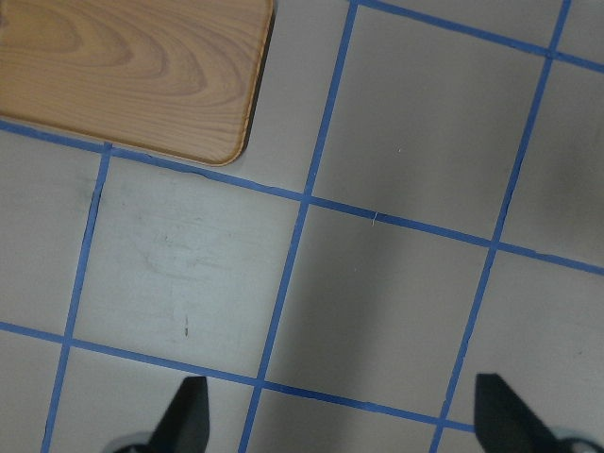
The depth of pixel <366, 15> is 20 inches.
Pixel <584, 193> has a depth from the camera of 21 inches.
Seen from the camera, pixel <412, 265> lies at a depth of 21 inches.
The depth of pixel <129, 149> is 20 inches.
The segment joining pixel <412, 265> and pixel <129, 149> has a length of 15 inches.
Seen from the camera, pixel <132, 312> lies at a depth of 21 inches.
